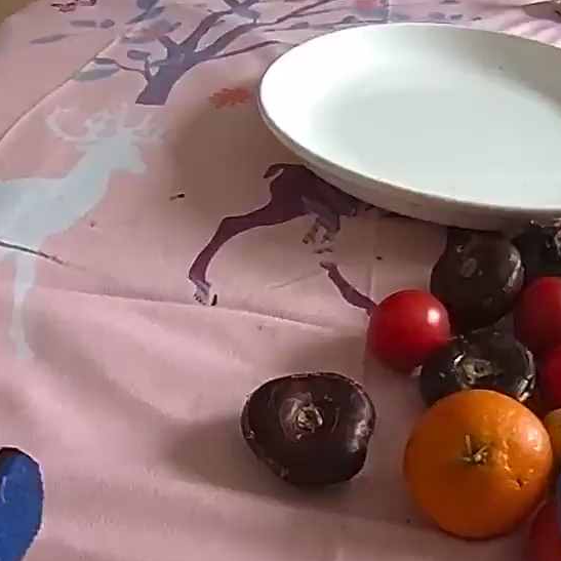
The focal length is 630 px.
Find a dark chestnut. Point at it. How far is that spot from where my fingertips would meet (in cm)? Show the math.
Where the fingertips would meet: at (298, 445), depth ≈ 13.1 cm
Dark chestnut: at (310, 426), depth ≈ 20.1 cm
Forward = object depth − fingertip depth = 20.1 − 13.1 = 7.0 cm
Right of the fingertips ≈ 0.4 cm
Down from the fingertips ≈ 1.2 cm
Total distance = √(forward² + right² + down²) = √(7.0² + 0.4² + 1.2²) = 7.1 cm
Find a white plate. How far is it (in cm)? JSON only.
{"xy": [447, 124], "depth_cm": 39.8}
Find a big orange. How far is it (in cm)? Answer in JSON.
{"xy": [475, 457], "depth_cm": 16.8}
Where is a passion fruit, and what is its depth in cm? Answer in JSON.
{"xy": [481, 361], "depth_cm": 22.0}
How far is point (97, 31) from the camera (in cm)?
59.9
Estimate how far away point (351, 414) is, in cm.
20.3
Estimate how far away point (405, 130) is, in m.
0.390
